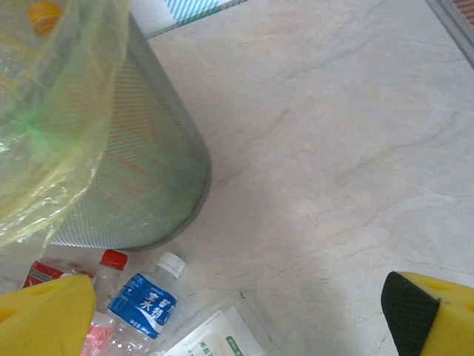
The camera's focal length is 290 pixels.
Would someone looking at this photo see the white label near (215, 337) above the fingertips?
No
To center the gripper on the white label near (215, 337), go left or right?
Left
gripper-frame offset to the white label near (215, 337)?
Left 21 mm, down 198 mm and forward 122 mm
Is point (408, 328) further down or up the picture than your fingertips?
Down
